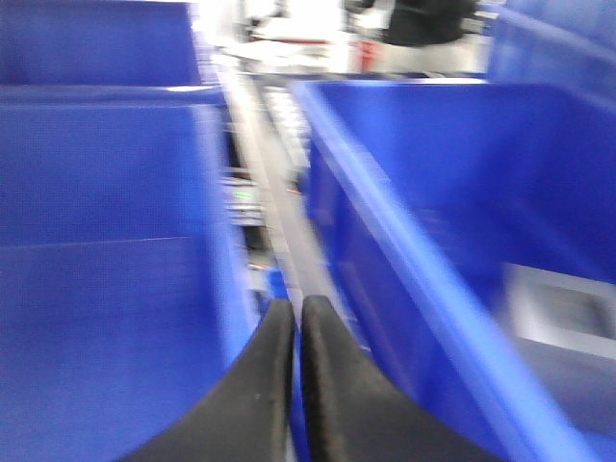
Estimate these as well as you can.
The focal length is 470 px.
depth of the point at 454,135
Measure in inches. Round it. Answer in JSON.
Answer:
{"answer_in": 23}
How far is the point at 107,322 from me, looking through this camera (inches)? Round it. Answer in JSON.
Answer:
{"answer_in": 17}
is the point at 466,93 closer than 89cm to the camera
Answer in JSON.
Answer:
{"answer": true}
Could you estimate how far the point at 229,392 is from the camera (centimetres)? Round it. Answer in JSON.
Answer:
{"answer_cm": 8}
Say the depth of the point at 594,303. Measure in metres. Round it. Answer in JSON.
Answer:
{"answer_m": 0.38}
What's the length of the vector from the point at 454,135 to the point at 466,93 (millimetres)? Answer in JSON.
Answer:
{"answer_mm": 51}
